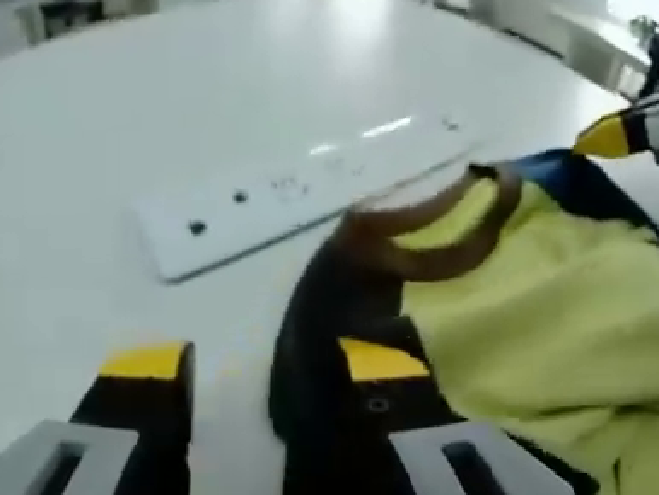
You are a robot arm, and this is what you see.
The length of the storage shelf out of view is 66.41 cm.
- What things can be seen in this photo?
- A white table, a flat white panel with dark holes, a yellow-green cloth item with brown and dark blue parts, and yellow-tipped grippers.
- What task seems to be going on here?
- Handling a cloth item on a table
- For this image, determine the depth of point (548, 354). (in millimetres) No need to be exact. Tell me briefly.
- Roughly 134mm from the viewpoint.
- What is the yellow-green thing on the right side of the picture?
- A piece of fabric, perhaps a garment or bag
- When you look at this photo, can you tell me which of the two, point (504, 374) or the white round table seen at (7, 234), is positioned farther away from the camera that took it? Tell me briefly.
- The farther one is the white round table seen at (7, 234).
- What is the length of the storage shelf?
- 66.41 cm
